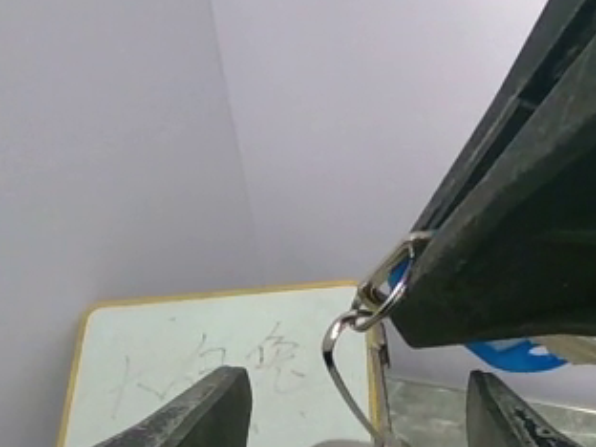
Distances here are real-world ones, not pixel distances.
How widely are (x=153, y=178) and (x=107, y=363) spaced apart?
209 millimetres

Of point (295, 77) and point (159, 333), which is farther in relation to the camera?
point (295, 77)

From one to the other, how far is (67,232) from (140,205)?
93mm

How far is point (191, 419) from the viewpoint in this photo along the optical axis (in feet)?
0.370

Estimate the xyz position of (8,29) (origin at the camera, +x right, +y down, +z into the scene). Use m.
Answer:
(-0.251, -0.168, 0.706)

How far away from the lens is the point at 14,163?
2.356ft

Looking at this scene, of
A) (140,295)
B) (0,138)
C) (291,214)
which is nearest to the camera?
(0,138)

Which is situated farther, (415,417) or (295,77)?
(295,77)

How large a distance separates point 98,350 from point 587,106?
732mm

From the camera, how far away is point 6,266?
28.24 inches

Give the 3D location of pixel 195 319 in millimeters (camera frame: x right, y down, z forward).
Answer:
(-103, 99, 772)

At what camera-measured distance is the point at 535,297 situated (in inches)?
4.74

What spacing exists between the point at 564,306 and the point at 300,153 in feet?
2.516

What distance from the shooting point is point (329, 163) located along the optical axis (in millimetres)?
861

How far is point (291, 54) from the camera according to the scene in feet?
2.769

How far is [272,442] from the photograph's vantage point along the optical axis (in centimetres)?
67.2

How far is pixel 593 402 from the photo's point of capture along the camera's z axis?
757 millimetres

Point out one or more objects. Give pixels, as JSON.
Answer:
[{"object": "keyring", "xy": [344, 392]}, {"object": "blue key", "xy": [532, 350]}]
